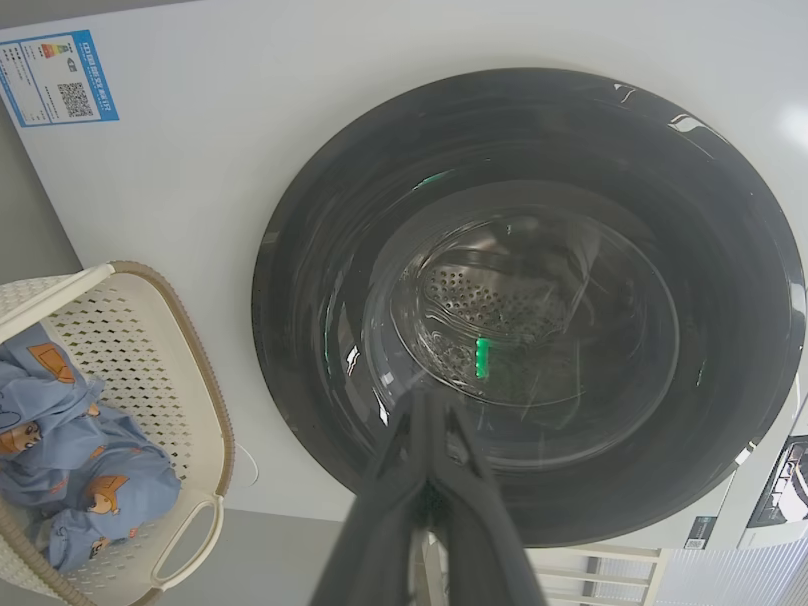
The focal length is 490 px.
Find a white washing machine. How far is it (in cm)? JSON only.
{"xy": [582, 194], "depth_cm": 37.2}
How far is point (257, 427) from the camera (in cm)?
57.2
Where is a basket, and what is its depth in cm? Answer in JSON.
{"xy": [110, 314], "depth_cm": 46.4}
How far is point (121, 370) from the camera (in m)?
0.505
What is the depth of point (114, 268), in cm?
38.7
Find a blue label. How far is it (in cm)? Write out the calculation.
Position in the image: (48, 67)
Opposite edges: (45, 36), (58, 124)
Span in pixels = sqrt((58 - 45)^2 + (124 - 36)^2) = 89 px
Physical span: about 6.6 cm
Distance from the camera = focal length * physical span / span in pixels = 490 * 6.6 / 89 = 36.3 cm
